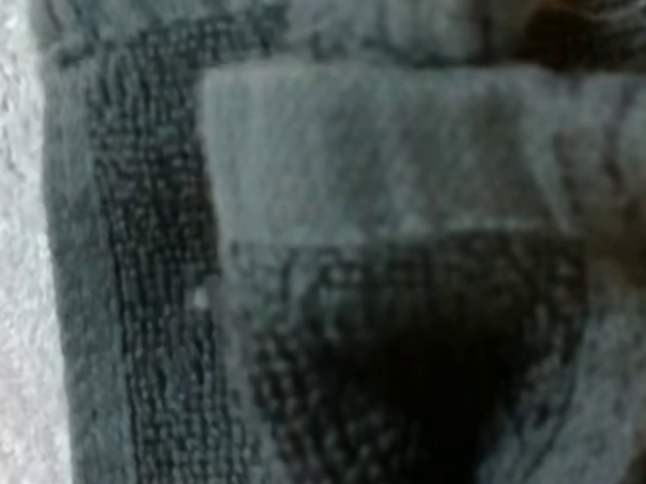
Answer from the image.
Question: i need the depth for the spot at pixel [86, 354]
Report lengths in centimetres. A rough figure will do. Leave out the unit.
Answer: 15

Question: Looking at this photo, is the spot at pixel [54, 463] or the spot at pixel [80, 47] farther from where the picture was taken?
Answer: spot at pixel [54, 463]

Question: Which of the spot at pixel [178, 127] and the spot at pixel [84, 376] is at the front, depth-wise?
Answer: spot at pixel [178, 127]

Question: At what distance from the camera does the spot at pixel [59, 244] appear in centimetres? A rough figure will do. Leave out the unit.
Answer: 15

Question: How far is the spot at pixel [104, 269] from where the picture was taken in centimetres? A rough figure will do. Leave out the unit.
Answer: 15

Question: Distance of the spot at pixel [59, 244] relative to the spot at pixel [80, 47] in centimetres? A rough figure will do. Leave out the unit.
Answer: 3

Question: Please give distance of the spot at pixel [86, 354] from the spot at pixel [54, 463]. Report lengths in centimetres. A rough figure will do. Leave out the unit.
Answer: 4

